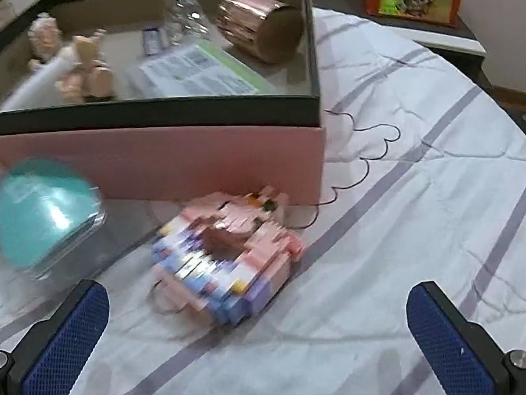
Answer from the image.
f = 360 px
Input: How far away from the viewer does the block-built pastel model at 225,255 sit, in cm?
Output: 13.2 cm
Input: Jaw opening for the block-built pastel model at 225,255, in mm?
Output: 56 mm
